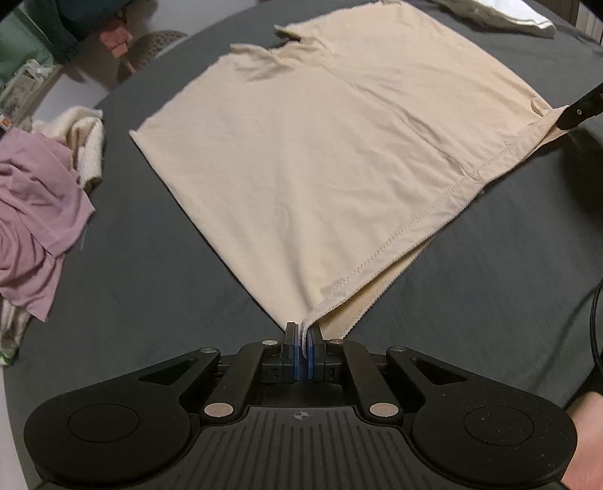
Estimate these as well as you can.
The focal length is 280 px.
Going straight from the dark grey table at (143, 287) to pixel (210, 327) covers 8 cm.
In camera coordinates, the dark grey table at (143, 287) has a depth of 21 cm.
As for pixel (479, 262) and pixel (210, 327), the farther away is pixel (210, 327).
How much farther pixel (132, 210) is than the beige garment at (332, 124) from the camera: 3 cm.
The distance from pixel (147, 271) to the beige garment at (332, 124) is 20 cm.
Relative to the camera, pixel (482, 311) sits at a depth of 14 cm.
In this image, the depth of pixel (147, 271) is roughly 22 cm.
By my estimate, pixel (346, 198) is 19 cm from the camera.
